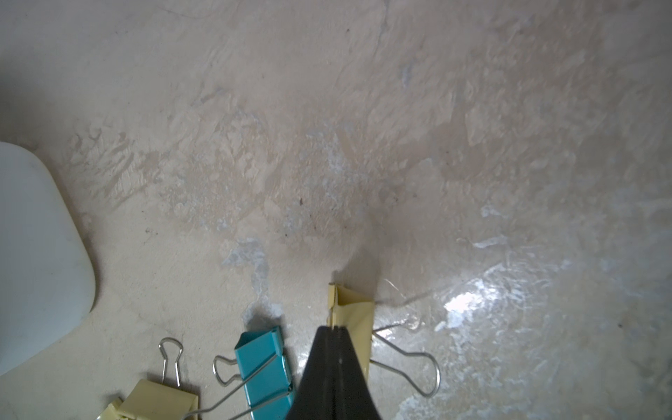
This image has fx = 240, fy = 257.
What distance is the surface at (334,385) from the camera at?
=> 6.7 cm.
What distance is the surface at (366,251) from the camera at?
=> 13.3 cm.
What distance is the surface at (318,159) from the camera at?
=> 13.5 cm.
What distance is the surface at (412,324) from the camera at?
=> 12.9 cm.
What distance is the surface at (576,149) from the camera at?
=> 10.6 cm.
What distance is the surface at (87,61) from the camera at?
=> 16.9 cm.
